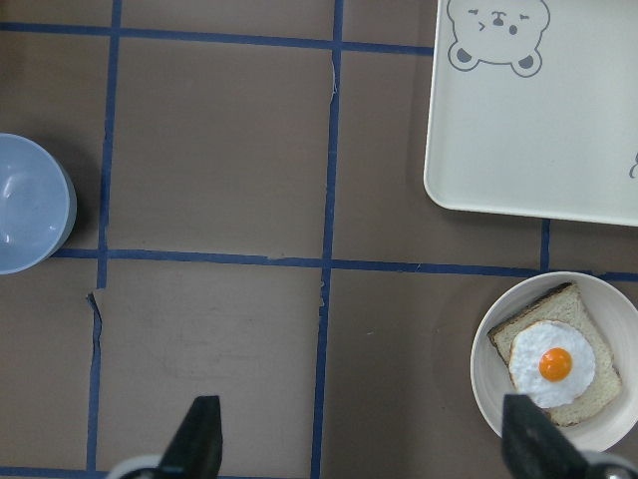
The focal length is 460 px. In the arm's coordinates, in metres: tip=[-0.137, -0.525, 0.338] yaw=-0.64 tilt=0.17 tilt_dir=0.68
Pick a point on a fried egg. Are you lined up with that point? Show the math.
Fried egg: at (552, 359)
Going straight down, the gripper lands at: (323, 310)
Error right in the picture ≈ 0.234 m
Error up in the picture ≈ -0.051 m
Picture right, in the arm's axes = (cos(yaw), sin(yaw)) = (cos(-0.64), sin(-0.64)) = (0.802, -0.597)
Picture up, in the arm's axes = (-sin(yaw), cos(yaw)) = (0.597, 0.802)
Move = error right · picture right + error up · picture up = 0.234 · (0.802, -0.597) + (-0.051) · (0.597, 0.802) = (0.157, -0.181) m
Goal = tip + move = (-0.137, -0.525) + (0.157, -0.181) = (0.020, -0.706) m
Distance to move = √(0.157² + (-0.181)²) = 0.240 m
Lined up (within 0.02 m)? 0.240 ≥ 0.02, so no
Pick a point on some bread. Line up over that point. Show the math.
Bread: at (561, 304)
Going straight down, the gripper lands at: (323, 310)
Error right in the picture ≈ 0.252 m
Error up in the picture ≈ 0.003 m
Picture right, in the arm's axes = (cos(yaw), sin(yaw)) = (cos(-0.64), sin(-0.64)) = (0.802, -0.597)
Picture up, in the arm's axes = (-sin(yaw), cos(yaw)) = (0.597, 0.802)
Move = error right · picture right + error up · picture up = 0.252 · (0.802, -0.597) + 0.003 · (0.597, 0.802) = (0.204, -0.148) m
Goal = tip + move = (-0.137, -0.525) + (0.204, -0.148) = (0.067, -0.673) m
Distance to move = √(0.204² + (-0.148)²) = 0.252 m
Lined up to begin with (within 0.02 m)? 0.252 ≥ 0.02, so no
